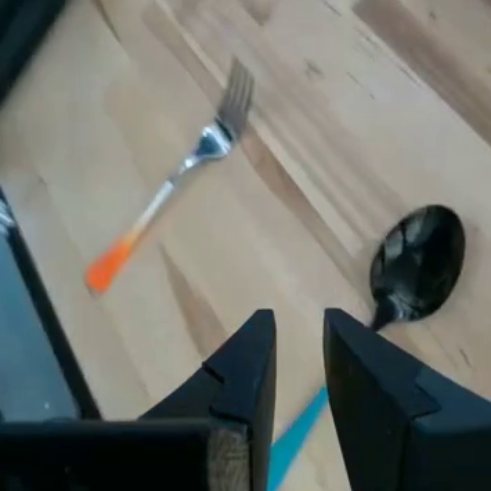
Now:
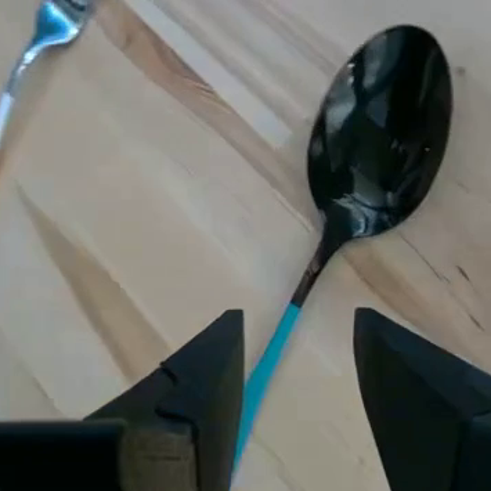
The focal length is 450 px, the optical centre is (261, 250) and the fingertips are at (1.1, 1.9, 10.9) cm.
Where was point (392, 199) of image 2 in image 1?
[421, 303]
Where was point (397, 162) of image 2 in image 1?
[426, 285]
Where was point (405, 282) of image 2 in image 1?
[424, 354]
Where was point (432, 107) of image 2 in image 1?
[451, 257]
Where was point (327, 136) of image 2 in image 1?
[386, 258]
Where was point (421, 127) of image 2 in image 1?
[442, 269]
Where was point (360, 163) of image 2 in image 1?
[404, 279]
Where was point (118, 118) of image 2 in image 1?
[244, 212]
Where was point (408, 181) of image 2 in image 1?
[433, 294]
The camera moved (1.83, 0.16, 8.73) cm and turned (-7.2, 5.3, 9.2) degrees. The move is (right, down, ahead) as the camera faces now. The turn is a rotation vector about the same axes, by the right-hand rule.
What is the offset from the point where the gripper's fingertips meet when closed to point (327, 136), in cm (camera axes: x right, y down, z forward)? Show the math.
Match in image 1: (386, 258)
Lens distortion: small
Corrected for the turn = (386, 258) rotated by (7.2, -5.3, -9.2) degrees = (338, 185)
Disparity in y = 185 - 136 = 49 px
Pixels from centre = 185 - 250 = -65 px
Depth = (focal length * move down - pixels from centre * move ahead) / disparity = (450 * 0.16 - (-65) * 8.73) / 49 = (72 - (-567.45)) / 49 = 639.45 / 49 = 13.1 cm
Right of the camera = (x - centre x) * depth / focal length = (327 - 261) * 13.1 / 450 = 1.9 cm
Down from the camera = (y - centre y) * depth / focal length = (136 - 250) * 13.1 / 450 = -3.3 cm
Offset = (right, down, depth) - fingertips = (1.9, -3.3, 13.1) - (1.1, 1.9, 10.9) = (0.8, -5.2, 2.2) cm
Would the fingertips close on that exact spot? no
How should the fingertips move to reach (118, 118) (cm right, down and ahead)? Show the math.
Match in image 1: (244, 212)
Lens distortion: small
Corrected for the turn = (244, 212) rotated by (7.2, -5.3, -9.2) degrees = (191, 160)
Disparity in x = 191 - 118 = 73 px
Pixels from centre = 191 - 261 = -70 px
Depth = (focal length * move right - pixels from centre * move ahead) / disparity = (450 * 1.83 - (-70) * 8.73) / 73 = (823.5 - (-611.1)) / 73 = 1434.6 / 73 = 19.7 cm
Right of the camera = (x - centre x) * depth / focal length = (118 - 261) * 19.7 / 450 = -6.3 cm
Down from the camera = (y - centre y) * depth / focal length = (118 - 250) * 19.7 / 450 = -5.8 cm
Offset = (right, down, depth) - fingertips = (-6.3, -5.8, 19.7) - (1.1, 1.9, 10.9) = (-7.4, -7.7, 8.8) cm
Would the fingertips close on that exact spot? no
